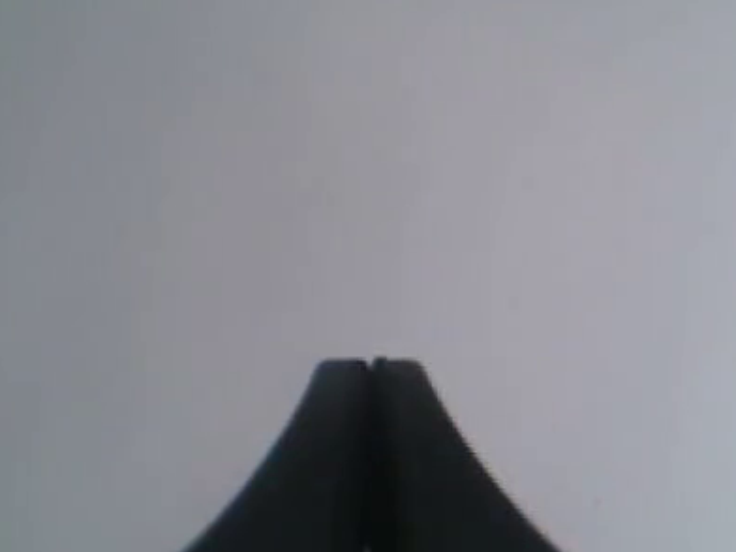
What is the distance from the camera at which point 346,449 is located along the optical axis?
95mm

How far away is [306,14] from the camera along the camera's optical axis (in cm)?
39.2

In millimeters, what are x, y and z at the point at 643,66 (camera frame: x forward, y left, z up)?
(400, -121, 92)

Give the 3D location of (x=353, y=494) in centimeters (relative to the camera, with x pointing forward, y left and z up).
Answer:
(9.2, 0.1, -2.1)

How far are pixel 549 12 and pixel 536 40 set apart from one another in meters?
0.014

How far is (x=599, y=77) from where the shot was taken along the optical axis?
400 millimetres

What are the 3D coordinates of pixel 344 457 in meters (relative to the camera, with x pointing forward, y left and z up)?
(0.093, 0.002, -0.018)

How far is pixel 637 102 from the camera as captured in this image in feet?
1.315

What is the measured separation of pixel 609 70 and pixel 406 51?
0.090 metres

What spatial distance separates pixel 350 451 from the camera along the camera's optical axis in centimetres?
9.5

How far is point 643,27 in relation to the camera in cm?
40.0

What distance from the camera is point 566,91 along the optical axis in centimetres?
39.9

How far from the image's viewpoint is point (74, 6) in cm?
38.7

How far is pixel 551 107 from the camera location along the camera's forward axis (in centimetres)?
39.9
